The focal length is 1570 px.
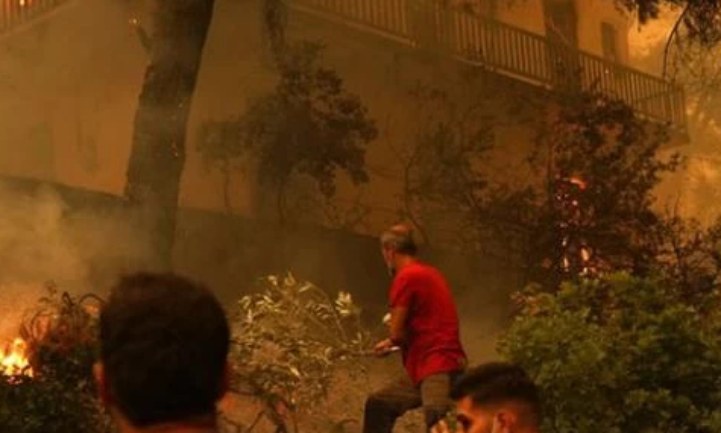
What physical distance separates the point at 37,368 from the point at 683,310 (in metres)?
3.55

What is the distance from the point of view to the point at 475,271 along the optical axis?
65.0 ft

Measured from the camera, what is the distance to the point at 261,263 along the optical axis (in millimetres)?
19059

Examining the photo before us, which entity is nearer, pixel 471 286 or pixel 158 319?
pixel 158 319

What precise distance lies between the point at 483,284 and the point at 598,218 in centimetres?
189

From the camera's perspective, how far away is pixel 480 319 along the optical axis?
64.6ft

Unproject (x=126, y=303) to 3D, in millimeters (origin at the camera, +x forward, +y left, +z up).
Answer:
(2501, 374, -138)

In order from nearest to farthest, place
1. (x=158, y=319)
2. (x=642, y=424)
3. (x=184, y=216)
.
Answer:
1. (x=158, y=319)
2. (x=642, y=424)
3. (x=184, y=216)

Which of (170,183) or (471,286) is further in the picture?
(471,286)

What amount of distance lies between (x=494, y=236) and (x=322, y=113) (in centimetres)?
261

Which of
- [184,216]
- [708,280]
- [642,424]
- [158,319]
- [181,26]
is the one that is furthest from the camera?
[184,216]

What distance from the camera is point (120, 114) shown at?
20361 millimetres

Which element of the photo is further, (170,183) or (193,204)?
(193,204)

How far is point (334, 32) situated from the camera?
2107cm

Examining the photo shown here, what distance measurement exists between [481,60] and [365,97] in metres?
1.82

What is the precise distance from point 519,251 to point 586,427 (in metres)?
11.1

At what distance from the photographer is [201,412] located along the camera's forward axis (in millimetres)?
2516

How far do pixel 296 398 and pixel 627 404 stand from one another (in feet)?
9.80

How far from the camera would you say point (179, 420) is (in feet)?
8.18

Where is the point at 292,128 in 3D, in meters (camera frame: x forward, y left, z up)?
(18.55, 0.81, 1.04)

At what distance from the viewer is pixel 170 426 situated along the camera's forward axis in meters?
2.49

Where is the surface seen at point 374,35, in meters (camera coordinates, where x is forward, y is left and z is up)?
(21.44, -0.19, 2.47)

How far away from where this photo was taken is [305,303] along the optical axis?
1153 centimetres
